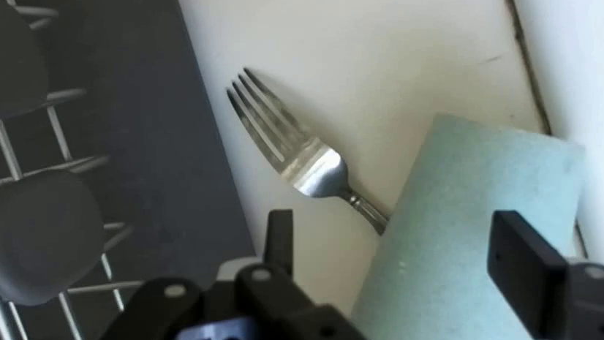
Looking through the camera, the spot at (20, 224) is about 0.169 m away.
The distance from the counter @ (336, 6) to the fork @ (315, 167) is 0.074 m.
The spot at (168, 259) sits 0.275 m from the camera.
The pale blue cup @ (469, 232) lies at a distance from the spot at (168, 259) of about 0.161 m.
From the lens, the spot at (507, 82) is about 0.228 m away.
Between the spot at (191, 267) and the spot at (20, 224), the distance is 0.116 m.
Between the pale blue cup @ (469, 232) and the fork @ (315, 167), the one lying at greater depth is the fork.
